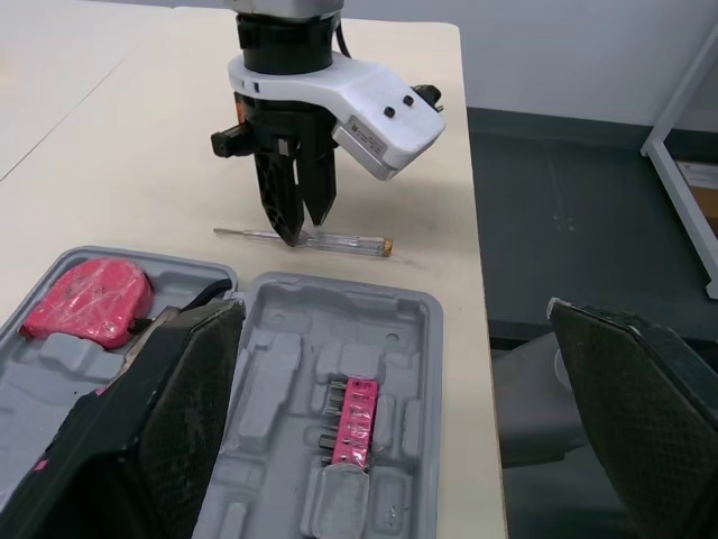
**What depth does the camera see the spot at pixel (237, 463) at (cm)?**
21 centimeters

**What's the distance from my viewpoint to the spot at pixel (316, 177) (cm)?**
26 centimeters

**Between the spot at pixel (316, 438) and the spot at pixel (274, 38), what's the distance (cm)?**
20 centimeters

**Estimate the camera's range to the spot at pixel (316, 438). I need it in cm.**
22 centimeters

**How far is the spot at pixel (651, 418) from me, looking through this camera (cm)?**
7 centimeters

**Can you tell how far the spot at pixel (104, 356) is from the camera (cm)?**
24 centimeters

**Next, the distance between the spot at pixel (237, 463) and the spot at pixel (104, 356). I need it in cm.**
10 centimeters

